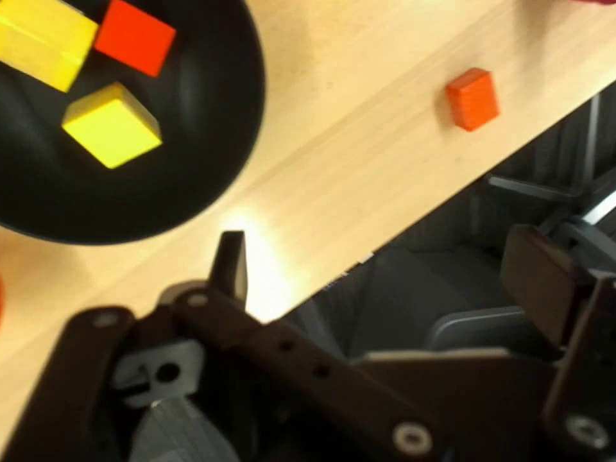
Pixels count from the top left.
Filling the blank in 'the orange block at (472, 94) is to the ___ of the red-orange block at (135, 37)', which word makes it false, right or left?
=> left
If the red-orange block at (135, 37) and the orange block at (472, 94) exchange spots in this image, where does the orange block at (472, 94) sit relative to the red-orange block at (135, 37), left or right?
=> left
